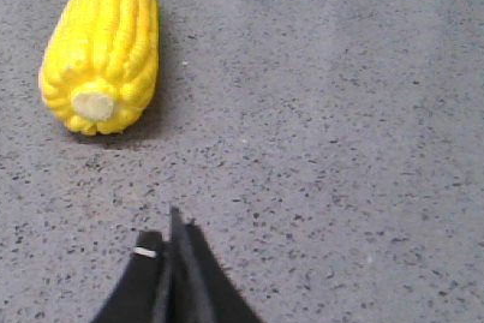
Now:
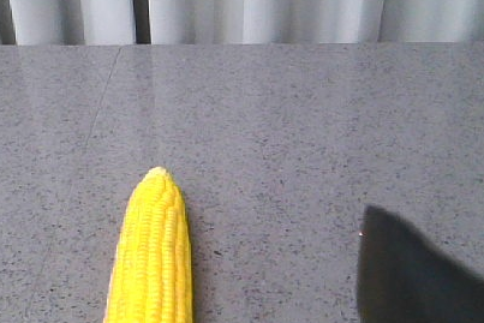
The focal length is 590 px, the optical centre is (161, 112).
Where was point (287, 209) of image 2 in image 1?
[274, 5]
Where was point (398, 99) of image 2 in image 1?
out of view
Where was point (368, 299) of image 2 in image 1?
on the gripper
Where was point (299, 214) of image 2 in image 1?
[288, 8]
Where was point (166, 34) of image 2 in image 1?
out of view
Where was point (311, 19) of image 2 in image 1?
out of view
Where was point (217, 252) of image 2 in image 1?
[192, 37]
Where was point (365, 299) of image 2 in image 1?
on the gripper
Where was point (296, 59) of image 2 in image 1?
out of view
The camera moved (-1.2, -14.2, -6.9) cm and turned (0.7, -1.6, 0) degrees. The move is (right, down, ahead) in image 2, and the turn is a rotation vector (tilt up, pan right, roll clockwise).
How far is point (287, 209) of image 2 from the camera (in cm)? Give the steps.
Same point in image 1: (274, 5)
Lens distortion: small
With the camera's turn undone = (274, 5) rotated by (-0.7, 1.6, 0) degrees = (291, 12)
Disparity in y = 12 - 209 = -197 px
Pixels from centre = 12 - 112 = -100 px
Depth = (focal length * move down - pixels from centre * move ahead) / disparity = (590 * (-14.2) - (-100) * (-6.9)) / (-197) = (-8378 - 690) / (-197) = -9068 / (-197) = 46.0 cm
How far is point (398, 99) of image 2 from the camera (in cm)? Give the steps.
Same point in image 1: out of view, so can't triangulate
Estimated depth ≈ 59.5 cm
